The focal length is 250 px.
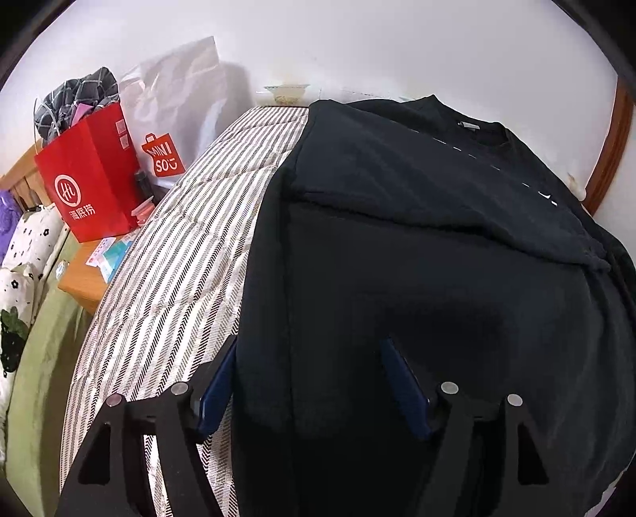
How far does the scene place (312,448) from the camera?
3.30 inches

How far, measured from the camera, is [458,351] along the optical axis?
0.113 meters

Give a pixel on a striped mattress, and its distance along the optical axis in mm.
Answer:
(174,254), 153 mm

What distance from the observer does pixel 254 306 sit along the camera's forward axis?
0.376 ft

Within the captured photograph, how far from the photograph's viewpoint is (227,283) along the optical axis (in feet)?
0.465

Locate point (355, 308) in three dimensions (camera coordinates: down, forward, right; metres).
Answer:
(0.017, 0.127, 0.022)

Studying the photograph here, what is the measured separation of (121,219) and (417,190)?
510 mm

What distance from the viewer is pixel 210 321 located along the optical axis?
0.411 ft

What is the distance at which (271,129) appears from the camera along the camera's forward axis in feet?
0.957

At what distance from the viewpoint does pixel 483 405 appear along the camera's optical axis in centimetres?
6.0

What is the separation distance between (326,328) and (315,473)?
70mm

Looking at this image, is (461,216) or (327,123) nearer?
(461,216)

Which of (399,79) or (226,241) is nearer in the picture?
(226,241)

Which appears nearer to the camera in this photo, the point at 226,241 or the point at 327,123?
the point at 226,241

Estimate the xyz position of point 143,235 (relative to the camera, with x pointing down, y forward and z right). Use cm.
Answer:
(-3.4, 16.4, -14.1)

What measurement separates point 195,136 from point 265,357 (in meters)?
0.420

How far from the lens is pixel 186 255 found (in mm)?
153

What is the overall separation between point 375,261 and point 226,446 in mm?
130

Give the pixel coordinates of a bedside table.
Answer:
[81,284]
